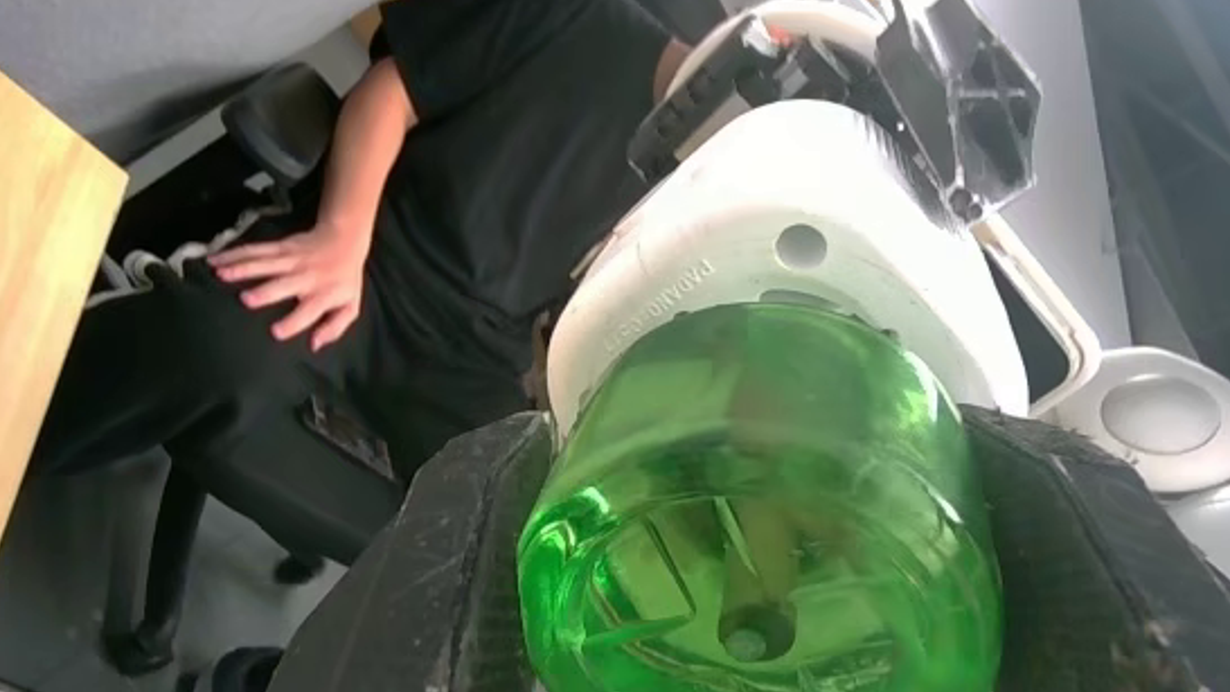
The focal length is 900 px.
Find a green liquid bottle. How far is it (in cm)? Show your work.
Pixel: (762, 587)
Opposite edges: (519, 549), (990, 549)
Apparent size = 990 - 519 = 471 px
Physical size: about 3.9 cm
Depth = focal length * physical size / apparent size = 900 * 3.9 / 471 = 7.5 cm
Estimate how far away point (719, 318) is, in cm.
9.4
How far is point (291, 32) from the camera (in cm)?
80.5
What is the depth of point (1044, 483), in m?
0.07
